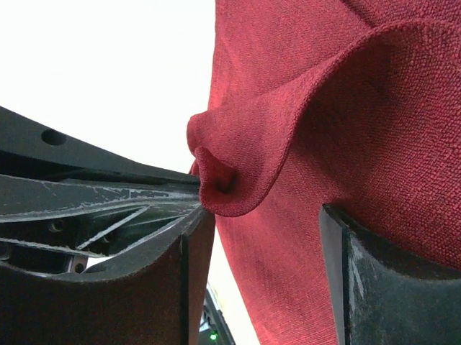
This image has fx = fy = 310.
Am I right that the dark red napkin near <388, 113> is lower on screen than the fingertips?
No.
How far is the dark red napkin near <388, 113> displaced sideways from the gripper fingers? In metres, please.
Right by 0.041 metres.
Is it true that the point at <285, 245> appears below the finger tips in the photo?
Yes.
